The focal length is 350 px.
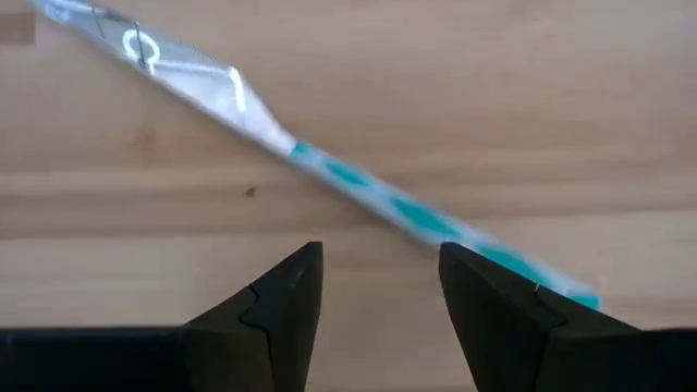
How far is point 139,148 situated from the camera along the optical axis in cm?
12.2

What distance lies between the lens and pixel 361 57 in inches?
5.10

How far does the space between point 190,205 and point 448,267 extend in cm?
8.8

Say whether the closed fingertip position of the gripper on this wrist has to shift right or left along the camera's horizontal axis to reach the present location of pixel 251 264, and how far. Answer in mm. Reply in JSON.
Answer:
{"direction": "left", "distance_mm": 45}

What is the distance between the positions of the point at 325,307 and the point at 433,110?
8.1 centimetres

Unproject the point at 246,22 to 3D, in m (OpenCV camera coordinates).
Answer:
(-0.038, -0.065, 0.128)

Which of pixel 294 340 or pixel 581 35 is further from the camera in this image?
pixel 581 35

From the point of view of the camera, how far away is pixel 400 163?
0.128 m

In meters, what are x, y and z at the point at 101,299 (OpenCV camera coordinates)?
(-0.084, 0.034, 0.118)

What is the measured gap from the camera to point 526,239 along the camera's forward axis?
12.9cm

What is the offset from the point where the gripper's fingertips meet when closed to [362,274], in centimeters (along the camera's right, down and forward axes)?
(-0.6, 0.7, 1.4)

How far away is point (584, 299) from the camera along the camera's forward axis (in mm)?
128

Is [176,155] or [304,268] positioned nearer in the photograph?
[304,268]

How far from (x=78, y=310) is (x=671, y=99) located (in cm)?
23.0

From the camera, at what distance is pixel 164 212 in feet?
0.398

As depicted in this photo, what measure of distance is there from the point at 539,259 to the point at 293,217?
0.298ft

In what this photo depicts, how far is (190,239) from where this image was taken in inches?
4.78

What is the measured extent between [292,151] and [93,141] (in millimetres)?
69

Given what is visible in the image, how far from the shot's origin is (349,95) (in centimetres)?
12.8

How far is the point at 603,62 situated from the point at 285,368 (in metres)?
0.155

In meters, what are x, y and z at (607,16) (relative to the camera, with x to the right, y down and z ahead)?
(0.100, -0.072, 0.137)

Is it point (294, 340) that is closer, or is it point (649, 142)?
point (294, 340)

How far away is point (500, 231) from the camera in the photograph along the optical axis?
12.8 cm

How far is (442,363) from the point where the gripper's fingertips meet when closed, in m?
0.047

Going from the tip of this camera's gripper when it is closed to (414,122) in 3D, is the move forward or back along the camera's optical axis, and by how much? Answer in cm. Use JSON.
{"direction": "forward", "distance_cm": 1.9}
